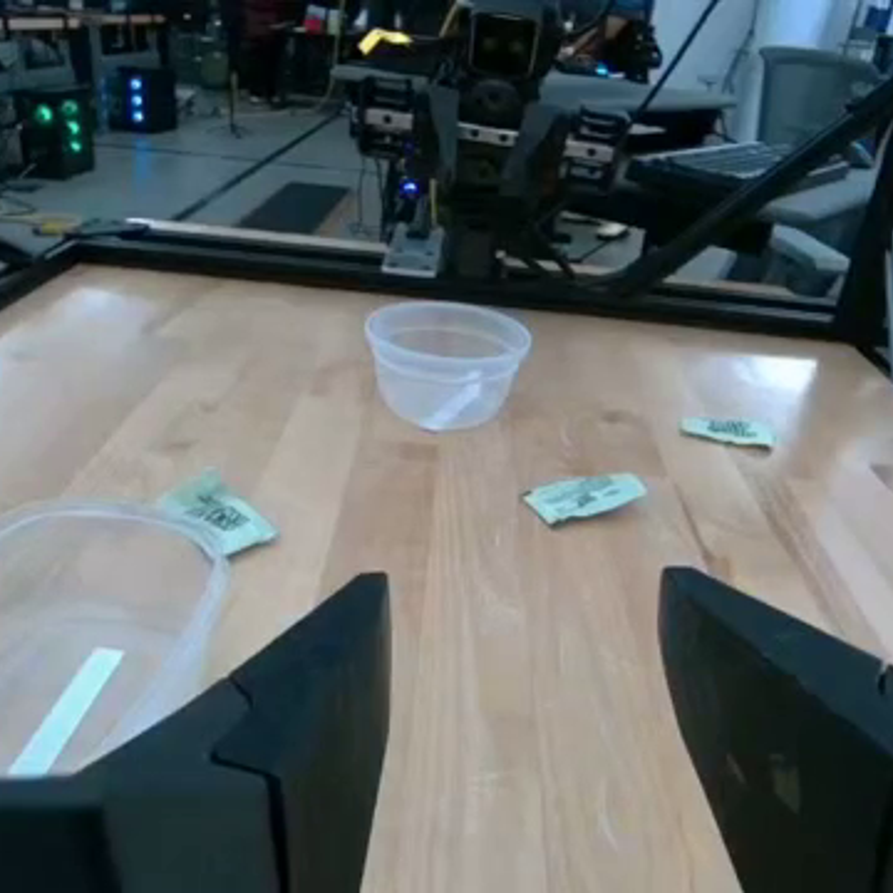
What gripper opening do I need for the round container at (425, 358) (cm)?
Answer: roughly 8.9 cm
